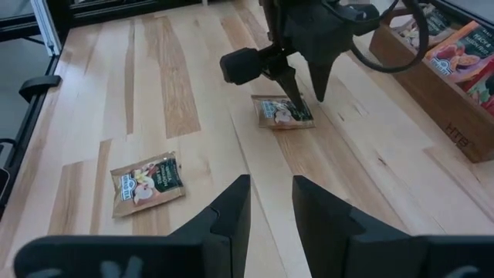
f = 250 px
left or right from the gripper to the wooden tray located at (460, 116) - right
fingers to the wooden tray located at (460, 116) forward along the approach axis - 17.7 cm
